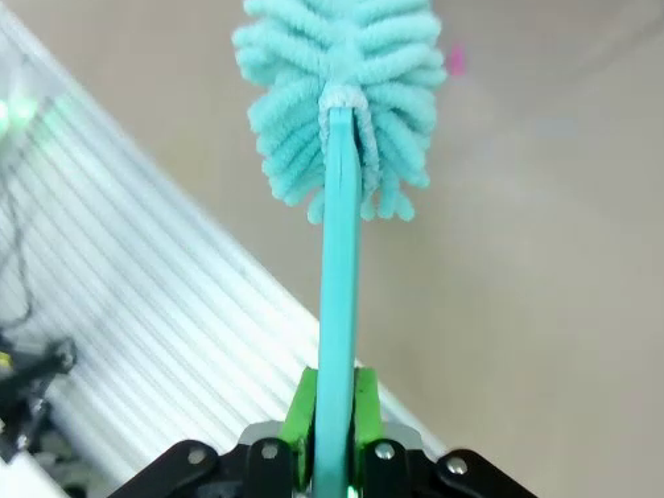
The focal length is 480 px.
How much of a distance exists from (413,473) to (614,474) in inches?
15.39

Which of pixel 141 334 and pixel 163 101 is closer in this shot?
pixel 163 101

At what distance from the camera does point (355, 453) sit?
0.355ft

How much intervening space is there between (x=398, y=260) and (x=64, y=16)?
1.257 feet

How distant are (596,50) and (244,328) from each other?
458mm

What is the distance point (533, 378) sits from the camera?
355 millimetres

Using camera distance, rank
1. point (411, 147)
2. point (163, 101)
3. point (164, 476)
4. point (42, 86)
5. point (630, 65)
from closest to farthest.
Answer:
point (164, 476), point (411, 147), point (630, 65), point (163, 101), point (42, 86)

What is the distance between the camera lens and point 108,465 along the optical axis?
63.0 centimetres

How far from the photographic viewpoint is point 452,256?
1.148ft

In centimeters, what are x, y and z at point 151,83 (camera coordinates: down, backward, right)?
(-14.0, -36.5, -15.1)

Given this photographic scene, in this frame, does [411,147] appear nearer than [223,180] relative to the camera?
Yes

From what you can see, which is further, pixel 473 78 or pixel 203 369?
pixel 203 369

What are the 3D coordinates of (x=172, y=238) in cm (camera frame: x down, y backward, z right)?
(-1.3, -54.2, -18.9)

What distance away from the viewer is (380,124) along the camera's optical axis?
0.134 m

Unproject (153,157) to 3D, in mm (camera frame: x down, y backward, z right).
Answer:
(-77, -376, -149)

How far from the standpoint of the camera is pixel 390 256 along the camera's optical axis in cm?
35.8

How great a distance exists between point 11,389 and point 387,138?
18.13 inches

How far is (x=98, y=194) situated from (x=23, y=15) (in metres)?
0.248

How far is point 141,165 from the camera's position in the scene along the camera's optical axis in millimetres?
534

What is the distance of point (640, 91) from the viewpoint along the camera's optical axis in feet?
0.982

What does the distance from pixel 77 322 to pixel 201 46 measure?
1.430ft

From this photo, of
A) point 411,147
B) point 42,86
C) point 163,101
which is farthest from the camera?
point 42,86

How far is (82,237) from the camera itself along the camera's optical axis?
0.564 metres
